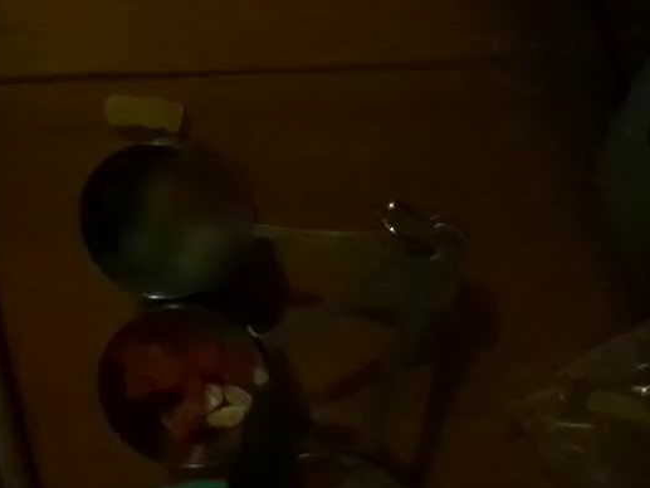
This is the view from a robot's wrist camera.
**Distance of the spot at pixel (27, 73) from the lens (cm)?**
38.2 cm

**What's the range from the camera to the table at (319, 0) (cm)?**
36.7 cm

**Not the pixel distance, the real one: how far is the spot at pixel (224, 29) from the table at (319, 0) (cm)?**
3.9 cm

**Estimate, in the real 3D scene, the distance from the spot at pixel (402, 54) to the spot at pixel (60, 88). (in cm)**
13.8 cm

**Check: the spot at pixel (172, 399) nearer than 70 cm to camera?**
yes

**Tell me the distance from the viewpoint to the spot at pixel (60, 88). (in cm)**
38.3 cm

